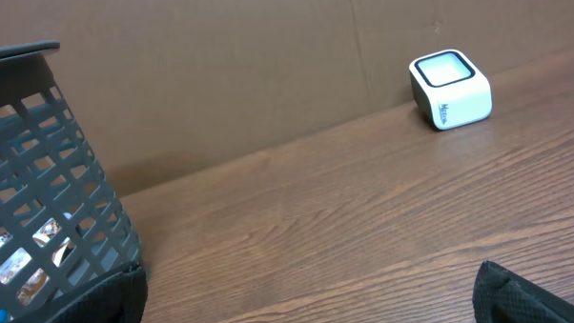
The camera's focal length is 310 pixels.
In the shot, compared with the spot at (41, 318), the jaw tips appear higher.
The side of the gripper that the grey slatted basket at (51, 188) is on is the left.
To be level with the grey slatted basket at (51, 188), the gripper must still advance 6.6 inches.
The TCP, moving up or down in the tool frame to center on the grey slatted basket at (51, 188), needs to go 2.5 inches down.
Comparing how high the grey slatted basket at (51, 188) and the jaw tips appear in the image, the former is higher.
